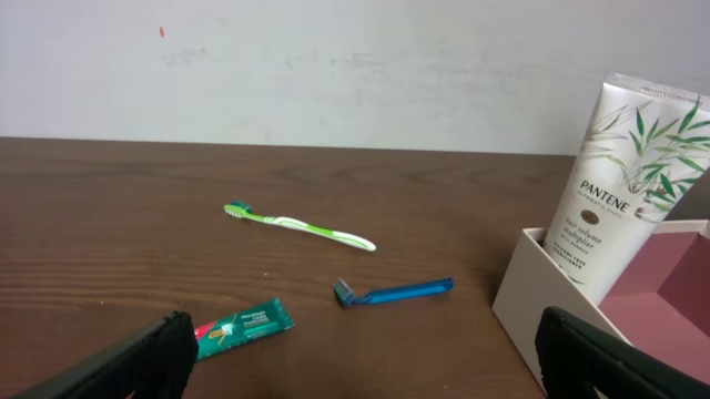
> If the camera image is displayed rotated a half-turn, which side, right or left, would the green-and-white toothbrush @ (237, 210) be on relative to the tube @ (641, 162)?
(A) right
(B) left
(A)
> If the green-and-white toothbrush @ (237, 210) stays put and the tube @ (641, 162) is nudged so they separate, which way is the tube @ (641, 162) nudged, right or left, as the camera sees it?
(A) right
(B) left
(A)
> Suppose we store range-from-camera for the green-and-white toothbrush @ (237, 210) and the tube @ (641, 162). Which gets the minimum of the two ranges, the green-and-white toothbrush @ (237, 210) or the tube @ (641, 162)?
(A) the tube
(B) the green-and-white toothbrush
(A)
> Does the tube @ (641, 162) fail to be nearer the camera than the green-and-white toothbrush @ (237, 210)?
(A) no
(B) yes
(A)
